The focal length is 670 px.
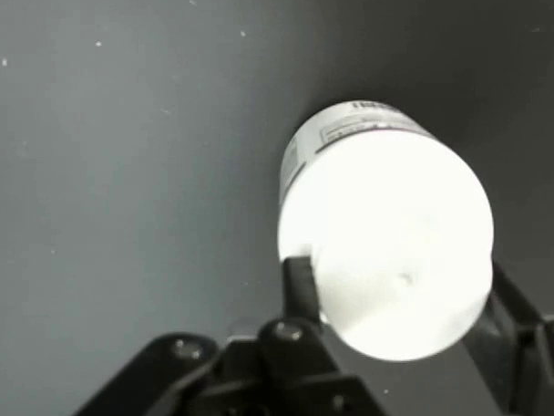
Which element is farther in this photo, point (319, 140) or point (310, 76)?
point (310, 76)

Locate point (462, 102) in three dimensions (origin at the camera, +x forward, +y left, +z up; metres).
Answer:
(0.247, -0.068, 0.039)

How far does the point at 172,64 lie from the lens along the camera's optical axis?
0.789ft

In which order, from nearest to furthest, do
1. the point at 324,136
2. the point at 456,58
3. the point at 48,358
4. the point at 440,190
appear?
the point at 440,190, the point at 324,136, the point at 456,58, the point at 48,358

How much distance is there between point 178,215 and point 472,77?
0.398 ft

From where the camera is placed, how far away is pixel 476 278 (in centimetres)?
15.6

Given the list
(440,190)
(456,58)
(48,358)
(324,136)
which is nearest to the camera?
(440,190)

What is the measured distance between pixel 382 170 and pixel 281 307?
0.126m

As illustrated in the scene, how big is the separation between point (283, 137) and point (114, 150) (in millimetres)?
64

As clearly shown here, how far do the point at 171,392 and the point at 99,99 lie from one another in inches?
6.37

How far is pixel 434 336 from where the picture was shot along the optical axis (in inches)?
6.23

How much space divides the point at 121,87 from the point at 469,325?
0.151m

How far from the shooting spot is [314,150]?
0.181 meters

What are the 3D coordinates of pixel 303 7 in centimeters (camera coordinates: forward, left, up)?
(23.5, -0.9, 7.0)

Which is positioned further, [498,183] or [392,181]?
[498,183]

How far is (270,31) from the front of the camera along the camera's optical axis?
0.778 ft

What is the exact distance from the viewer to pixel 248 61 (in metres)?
0.240

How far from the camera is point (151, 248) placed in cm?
26.4

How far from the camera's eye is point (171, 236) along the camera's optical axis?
26.2 cm

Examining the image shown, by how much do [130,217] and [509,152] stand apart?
5.78 inches

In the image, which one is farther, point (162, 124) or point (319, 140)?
point (162, 124)

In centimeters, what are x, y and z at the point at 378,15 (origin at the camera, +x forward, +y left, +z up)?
(23.6, -3.6, 6.7)

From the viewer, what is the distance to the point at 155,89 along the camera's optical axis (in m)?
0.243
